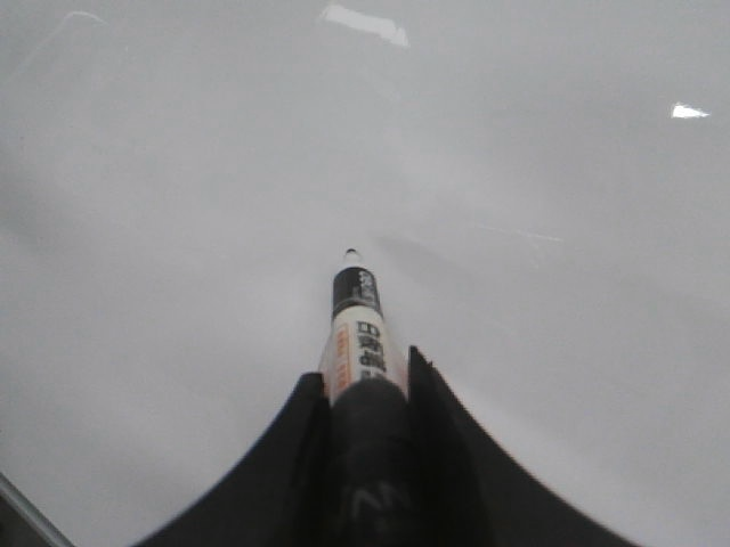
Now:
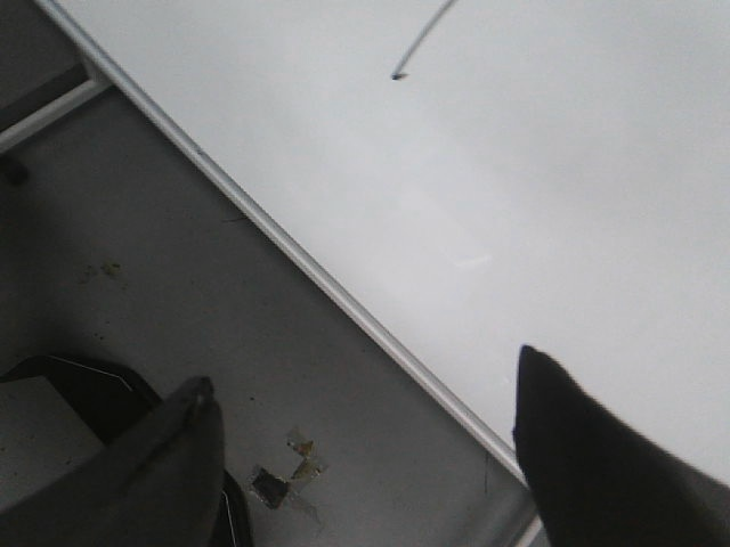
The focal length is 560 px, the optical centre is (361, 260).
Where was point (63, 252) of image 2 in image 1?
out of view
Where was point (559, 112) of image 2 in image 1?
out of view
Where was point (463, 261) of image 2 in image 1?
out of view
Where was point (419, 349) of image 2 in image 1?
out of view
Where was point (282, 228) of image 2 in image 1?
out of view
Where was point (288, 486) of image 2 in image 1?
out of view
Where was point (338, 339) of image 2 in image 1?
out of view
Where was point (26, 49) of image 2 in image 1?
out of view
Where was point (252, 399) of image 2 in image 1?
out of view
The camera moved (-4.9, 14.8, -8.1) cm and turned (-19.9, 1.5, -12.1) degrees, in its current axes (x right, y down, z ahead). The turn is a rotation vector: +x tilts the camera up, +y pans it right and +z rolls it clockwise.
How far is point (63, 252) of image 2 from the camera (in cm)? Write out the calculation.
Same point in image 1: out of view, so can't triangulate
Estimated depth ≈ 117.3 cm
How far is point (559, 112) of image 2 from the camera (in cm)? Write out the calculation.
Same point in image 1: out of view, so can't triangulate
Estimated depth ≈ 33.2 cm
